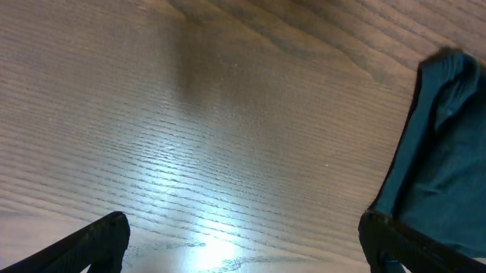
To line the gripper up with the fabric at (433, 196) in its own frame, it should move 18.9cm right and 8.8cm down.
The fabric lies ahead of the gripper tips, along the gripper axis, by 12.3cm.
